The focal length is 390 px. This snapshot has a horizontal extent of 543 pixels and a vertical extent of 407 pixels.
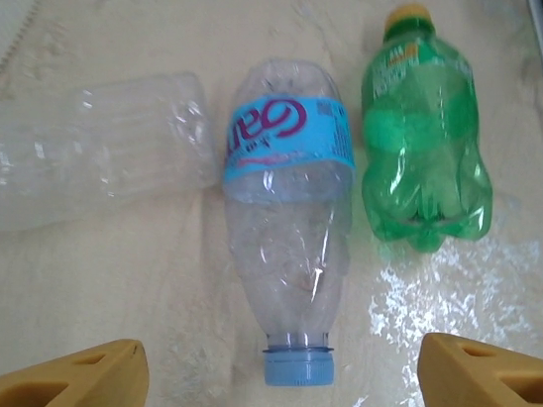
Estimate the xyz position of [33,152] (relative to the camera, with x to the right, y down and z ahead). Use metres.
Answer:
(-0.114, -0.025, 0.185)

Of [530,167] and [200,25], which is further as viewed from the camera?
[200,25]

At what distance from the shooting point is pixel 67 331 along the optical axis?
0.199 meters

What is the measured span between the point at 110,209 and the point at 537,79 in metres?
0.300

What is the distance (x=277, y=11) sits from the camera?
0.931 feet

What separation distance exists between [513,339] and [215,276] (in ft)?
0.546

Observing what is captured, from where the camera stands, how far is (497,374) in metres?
0.068

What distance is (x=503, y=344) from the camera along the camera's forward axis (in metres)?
0.204

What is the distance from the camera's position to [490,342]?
0.204 m

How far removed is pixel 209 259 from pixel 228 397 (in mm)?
71

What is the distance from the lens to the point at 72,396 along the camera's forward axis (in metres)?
0.065

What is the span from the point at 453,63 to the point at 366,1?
12.0cm

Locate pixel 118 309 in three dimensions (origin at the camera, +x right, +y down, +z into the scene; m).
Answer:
(-0.081, 0.056, 0.204)

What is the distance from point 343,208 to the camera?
0.618ft

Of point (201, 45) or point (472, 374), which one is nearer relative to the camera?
point (472, 374)

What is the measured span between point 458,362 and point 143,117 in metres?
0.162

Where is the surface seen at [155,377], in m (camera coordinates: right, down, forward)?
(-0.059, 0.088, 0.193)

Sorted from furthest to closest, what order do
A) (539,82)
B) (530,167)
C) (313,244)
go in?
(539,82) → (530,167) → (313,244)

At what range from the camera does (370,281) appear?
0.702 feet

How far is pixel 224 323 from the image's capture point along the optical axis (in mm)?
203

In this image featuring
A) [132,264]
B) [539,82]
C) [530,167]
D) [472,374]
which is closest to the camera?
[472,374]

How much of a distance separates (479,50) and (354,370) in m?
0.239

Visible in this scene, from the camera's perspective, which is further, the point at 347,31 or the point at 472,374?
the point at 347,31
